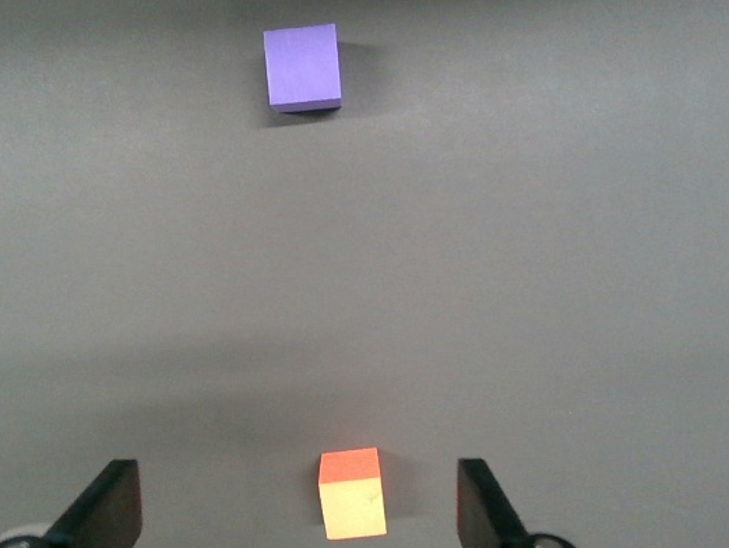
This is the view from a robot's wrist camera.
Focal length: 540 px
Is the 0.077 meters opening of the gripper wide enough for the purple block at (299, 55)? Yes or no?
yes
Do you think the orange block at (352, 502) is narrow enough for the gripper fingers if they open to 0.02 meters? Yes or no?
no
As the camera sees it, how much left or right, up or down, and forward or back does the purple block at (299, 55) need to travel to get to the orange block at (352, 502)?
right: 0.049 meters, then down: 0.405 meters, then forward: 0.088 meters
